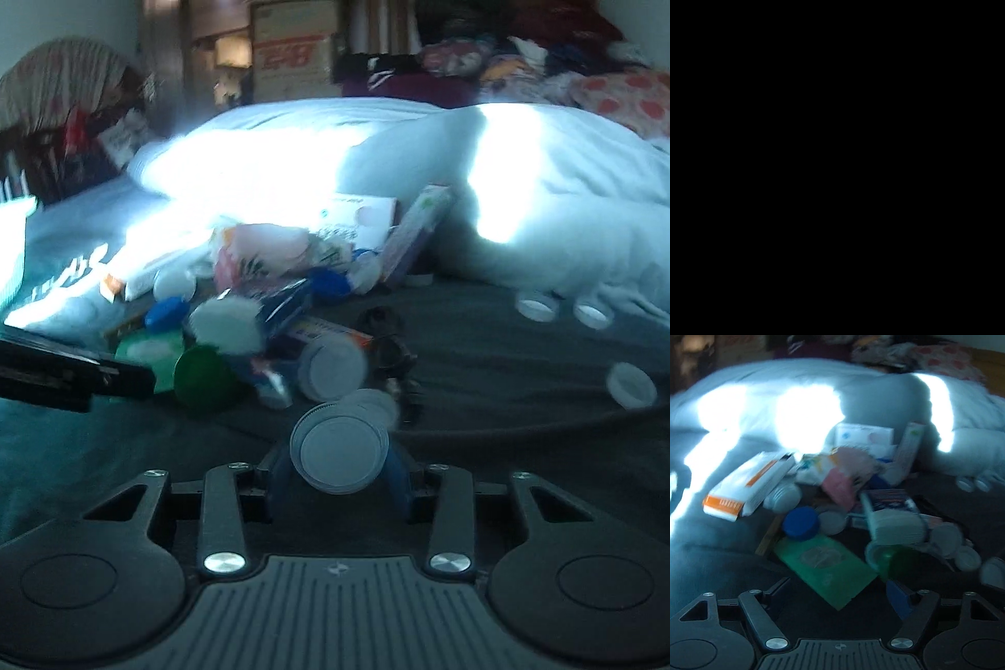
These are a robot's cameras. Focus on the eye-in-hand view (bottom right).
Question: In terms of depth, which comes first from the camera: the bed at (x=694, y=562) or the pale rumpled duvet at (x=978, y=454)?
1. the pale rumpled duvet 2. the bed
Answer: 2. the bed

Question: Across, is the blue cap at (x=801, y=524) bigger than 2 cm?
1. No 2. Yes
Answer: 2. Yes

Question: How far are the green packet at (x=827, y=571) and the pale rumpled duvet at (x=978, y=454) from each other?
1. 402.7 cm 2. 39.6 cm 3. 185.9 cm 4. 85.9 cm
Answer: 2. 39.6 cm

